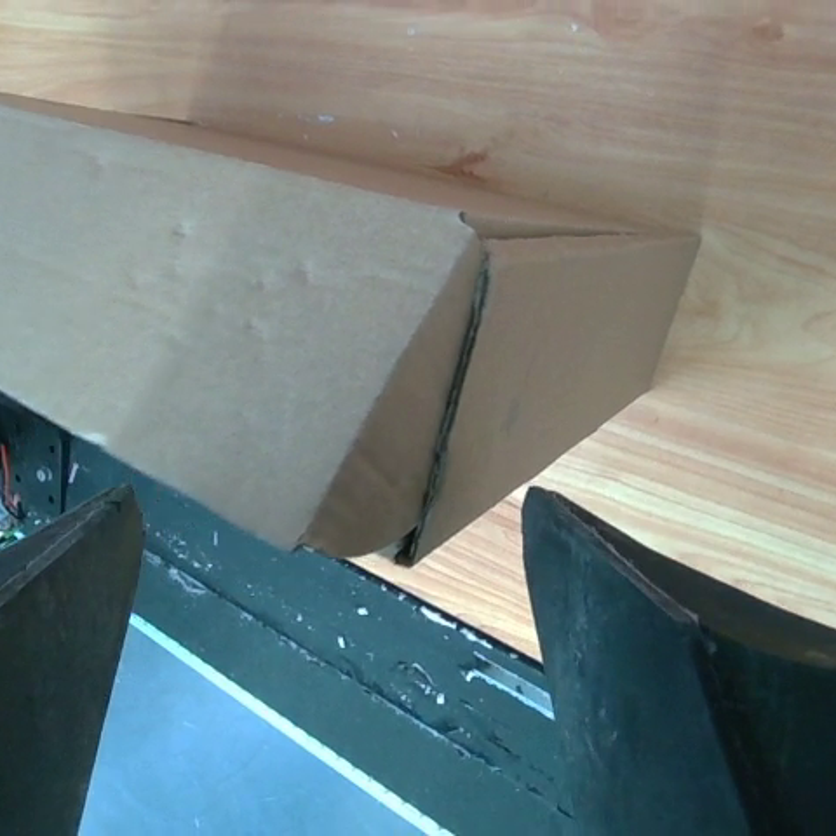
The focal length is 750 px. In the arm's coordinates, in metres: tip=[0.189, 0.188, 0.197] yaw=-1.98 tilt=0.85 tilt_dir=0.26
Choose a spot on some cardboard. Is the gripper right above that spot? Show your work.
Cardboard: pixel (335, 335)
Going straight down, the gripper lands at: (590, 366)
Error right in the image ≈ 0.019 m (measured in the arm's xy plane; from this camera angle, the point appears left of the landing spot)
Error up in the image ≈ 0.037 m
Image right, in the arm's axes = (cos(yaw), sin(yaw)) = (cos(-1.98), sin(-1.98)) = (-0.398, -0.917)
Image up, in the arm's axes = (-sin(yaw), cos(yaw)) = (0.917, -0.398)
Move = error right · image right + error up · image up = 0.019 · (-0.398, -0.917) + 0.037 · (0.917, -0.398) = (0.026, -0.032) m
Target = tip + move = (0.189, 0.188) + (0.026, -0.032) = (0.215, 0.156) m
Length of the move = √(0.026² + (-0.032)²) = 0.041 m
Lined up (within 0.02 m)? 0.041 ≥ 0.02, so no
